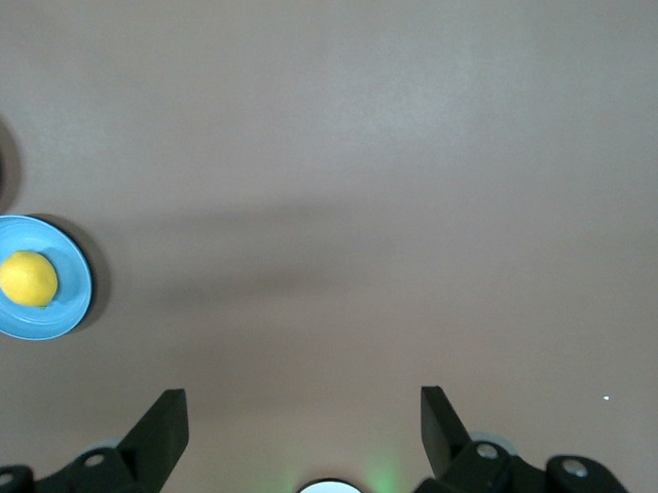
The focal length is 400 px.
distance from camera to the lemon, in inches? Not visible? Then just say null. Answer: It's about 22.2 inches away.
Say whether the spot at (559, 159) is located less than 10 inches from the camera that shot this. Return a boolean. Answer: false
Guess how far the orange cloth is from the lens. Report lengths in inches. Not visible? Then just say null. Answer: null
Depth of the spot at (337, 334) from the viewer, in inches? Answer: That's 24.9 inches.
